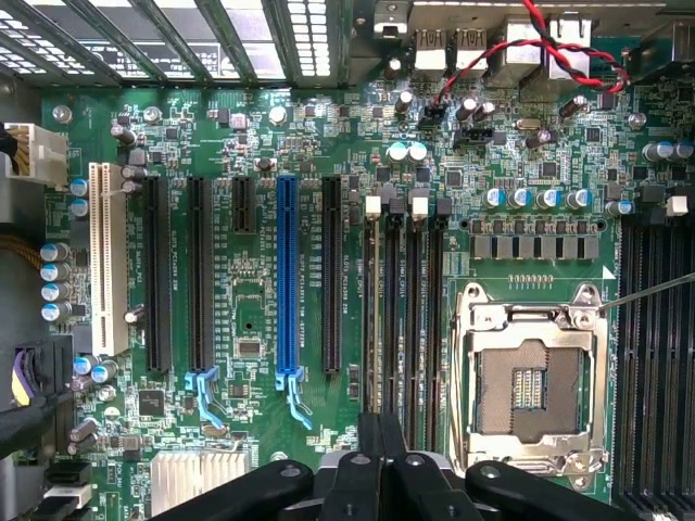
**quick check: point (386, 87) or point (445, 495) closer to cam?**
Point (445, 495)

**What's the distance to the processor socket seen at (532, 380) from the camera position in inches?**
8.2 in

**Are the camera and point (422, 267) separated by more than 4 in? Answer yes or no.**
Yes

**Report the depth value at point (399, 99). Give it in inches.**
7.6 in

